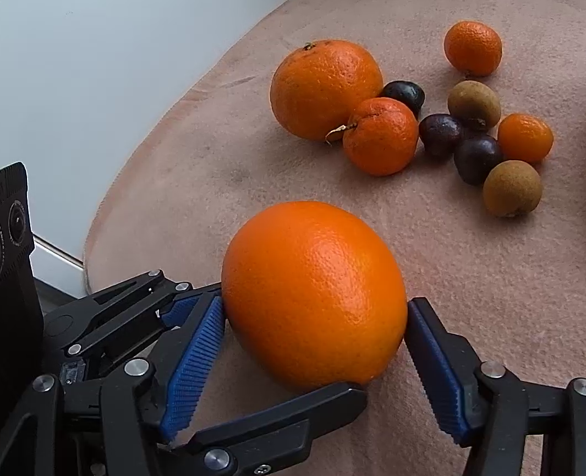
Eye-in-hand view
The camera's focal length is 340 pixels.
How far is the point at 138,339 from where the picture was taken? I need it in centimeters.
The depth is 13.9 cm.
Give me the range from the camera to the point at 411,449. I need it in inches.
That's 4.2 in.
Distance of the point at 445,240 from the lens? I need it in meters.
I'd estimate 0.141 m.
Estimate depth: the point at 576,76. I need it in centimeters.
Maybe 13.1 cm.
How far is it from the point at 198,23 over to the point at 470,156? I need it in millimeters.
337 mm or so.
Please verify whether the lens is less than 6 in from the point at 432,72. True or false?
false
